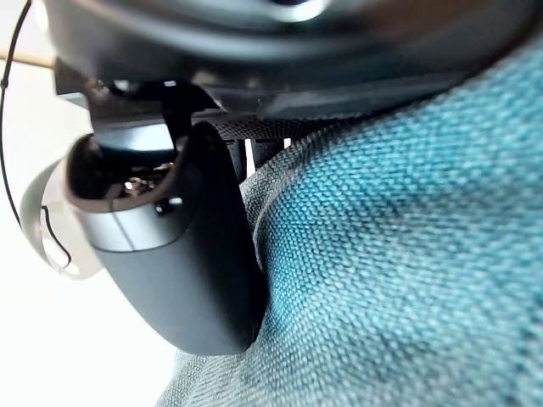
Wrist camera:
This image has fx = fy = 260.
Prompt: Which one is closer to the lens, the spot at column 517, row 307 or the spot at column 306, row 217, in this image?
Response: spot at column 517, row 307

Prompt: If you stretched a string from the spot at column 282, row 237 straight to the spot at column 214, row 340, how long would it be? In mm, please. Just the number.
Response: 34

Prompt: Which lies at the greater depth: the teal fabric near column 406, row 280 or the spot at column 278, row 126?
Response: spot at column 278, row 126

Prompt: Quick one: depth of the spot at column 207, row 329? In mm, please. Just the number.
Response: 69

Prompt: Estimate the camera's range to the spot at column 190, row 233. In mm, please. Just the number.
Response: 55

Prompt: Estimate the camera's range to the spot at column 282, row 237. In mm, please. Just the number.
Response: 69

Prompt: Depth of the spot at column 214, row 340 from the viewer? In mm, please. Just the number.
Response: 71

